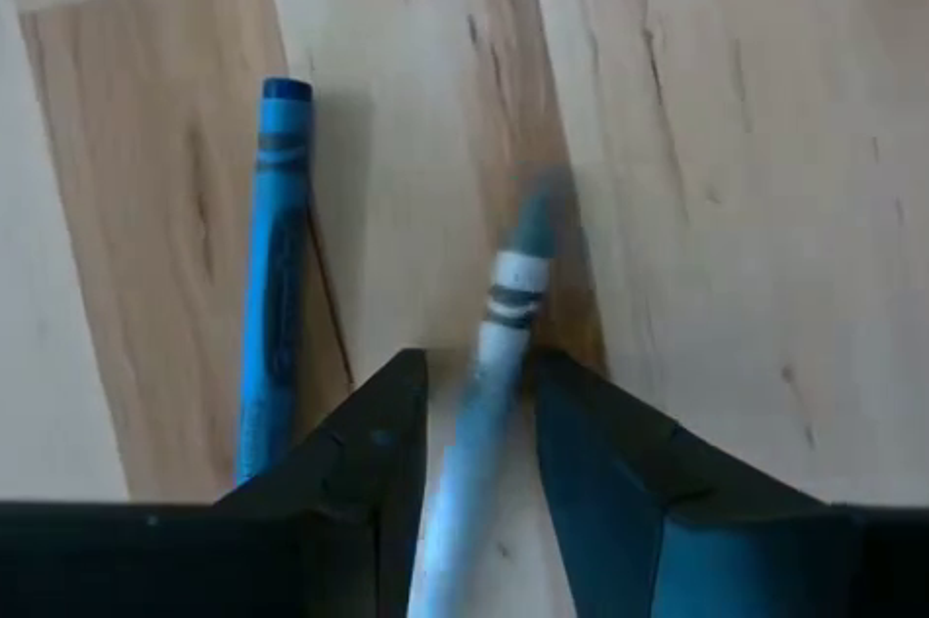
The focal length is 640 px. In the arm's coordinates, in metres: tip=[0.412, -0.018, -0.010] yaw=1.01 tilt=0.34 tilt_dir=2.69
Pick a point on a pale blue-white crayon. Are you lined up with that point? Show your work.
Pale blue-white crayon: at (507, 296)
Where the gripper would land: (486, 381)
Gap right in the image: about 0.003 m
Gap up in the image: about 0.015 m
Image right, in the arm's axes = (cos(yaw), sin(yaw)) = (cos(1.01), sin(1.01)) = (0.532, 0.847)
Image up, in the arm's axes = (-sin(yaw), cos(yaw)) = (-0.847, 0.532)
Move = gap right * image right + gap up * image up = 0.003 * (0.532, 0.847) + 0.015 * (-0.847, 0.532) = (-0.011, 0.011) m
New position = tip + move = (0.412, -0.018) + (-0.011, 0.011) = (0.401, -0.007) m
Length of the move = sqrt((-0.011)^2 + 0.011^2) = 0.016 m
Lined up (within 0.02 m)? 0.016 < 0.02, so yes
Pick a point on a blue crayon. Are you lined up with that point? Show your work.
Blue crayon: at (274, 286)
Where the gripper would land: (486, 381)
Gap right in the image: about -0.033 m
Gap up in the image: about 0.017 m
Image right, in the arm's axes = (cos(yaw), sin(yaw)) = (cos(1.01), sin(1.01)) = (0.532, 0.847)
Image up, in the arm's axes = (-sin(yaw), cos(yaw)) = (-0.847, 0.532)
Move = gap right * image right + gap up * image up = -0.033 * (0.532, 0.847) + 0.017 * (-0.847, 0.532) = (-0.032, -0.019) m
New position = tip + move = (0.412, -0.018) + (-0.032, -0.019) = (0.380, -0.037) m
Length of the move = sqrt((-0.032)^2 + (-0.019)^2) = 0.037 m
Lined up (within 0.02 m)? 0.037 >= 0.02, so no
